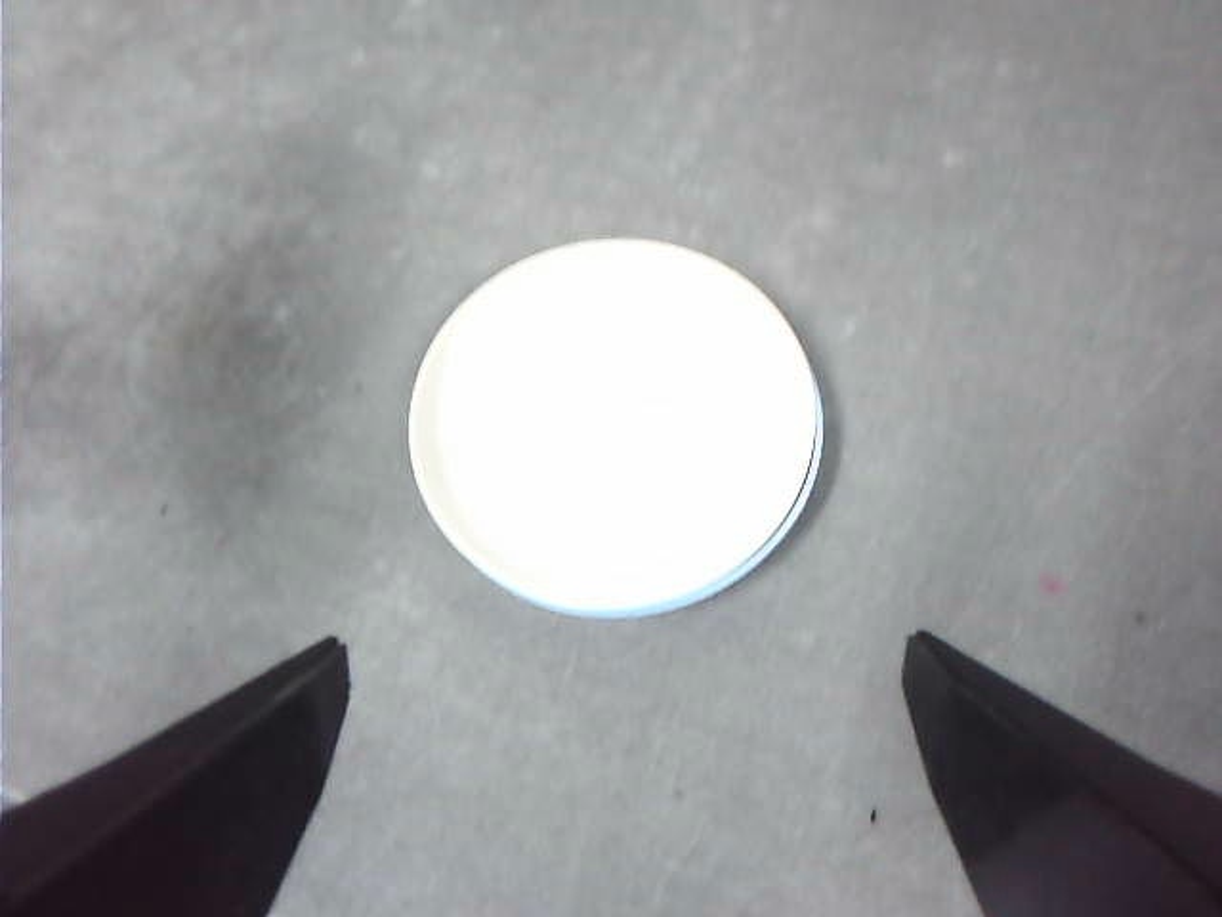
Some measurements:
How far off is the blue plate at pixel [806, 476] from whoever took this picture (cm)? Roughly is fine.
41 cm
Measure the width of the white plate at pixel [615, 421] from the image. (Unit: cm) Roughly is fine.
21 cm
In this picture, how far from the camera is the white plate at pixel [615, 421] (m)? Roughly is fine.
0.46 m
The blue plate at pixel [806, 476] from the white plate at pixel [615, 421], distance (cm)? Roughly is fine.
11 cm
